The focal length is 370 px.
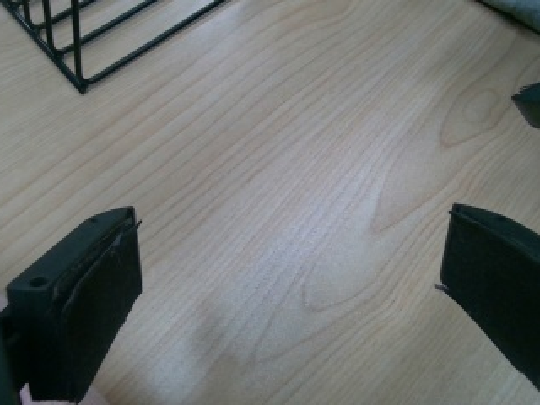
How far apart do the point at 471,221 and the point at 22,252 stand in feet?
0.555

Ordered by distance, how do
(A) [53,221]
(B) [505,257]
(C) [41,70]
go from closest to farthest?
(B) [505,257]
(A) [53,221]
(C) [41,70]

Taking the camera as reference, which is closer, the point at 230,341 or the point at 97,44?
the point at 230,341

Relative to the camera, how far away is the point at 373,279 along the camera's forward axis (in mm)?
146

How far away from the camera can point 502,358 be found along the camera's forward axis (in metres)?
0.132

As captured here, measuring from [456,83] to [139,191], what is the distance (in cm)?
16.6

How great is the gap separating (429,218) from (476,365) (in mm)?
57

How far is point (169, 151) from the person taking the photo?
0.573 ft

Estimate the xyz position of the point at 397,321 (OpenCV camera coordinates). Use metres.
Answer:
(0.047, 0.044, 0.138)

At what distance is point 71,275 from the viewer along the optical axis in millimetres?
66

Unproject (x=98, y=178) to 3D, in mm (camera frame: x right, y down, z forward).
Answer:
(-81, -12, 169)

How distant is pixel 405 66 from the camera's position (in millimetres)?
195

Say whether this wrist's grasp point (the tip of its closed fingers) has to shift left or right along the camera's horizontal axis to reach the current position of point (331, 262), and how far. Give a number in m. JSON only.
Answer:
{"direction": "right", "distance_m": 0.020}

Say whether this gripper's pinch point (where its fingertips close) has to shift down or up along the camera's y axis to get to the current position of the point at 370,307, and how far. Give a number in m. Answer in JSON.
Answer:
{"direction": "down", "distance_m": 0.034}

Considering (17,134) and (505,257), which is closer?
(505,257)

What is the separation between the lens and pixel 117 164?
172mm

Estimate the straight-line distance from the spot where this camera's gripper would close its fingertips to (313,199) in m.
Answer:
0.051

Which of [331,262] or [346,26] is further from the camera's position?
[346,26]

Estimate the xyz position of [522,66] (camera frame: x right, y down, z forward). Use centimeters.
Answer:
(12.9, -7.0, 19.3)

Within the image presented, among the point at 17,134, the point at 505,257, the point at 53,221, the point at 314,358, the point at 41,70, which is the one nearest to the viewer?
the point at 505,257

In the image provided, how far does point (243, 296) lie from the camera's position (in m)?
0.143

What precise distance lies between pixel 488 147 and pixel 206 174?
13.0 cm

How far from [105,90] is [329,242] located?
0.471ft

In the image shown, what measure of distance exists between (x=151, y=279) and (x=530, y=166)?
0.172 m

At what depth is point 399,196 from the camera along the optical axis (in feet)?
0.530

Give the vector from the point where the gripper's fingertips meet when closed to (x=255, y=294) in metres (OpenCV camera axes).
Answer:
(-0.011, 0.030, 0.031)

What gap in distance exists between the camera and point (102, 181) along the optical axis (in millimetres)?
168
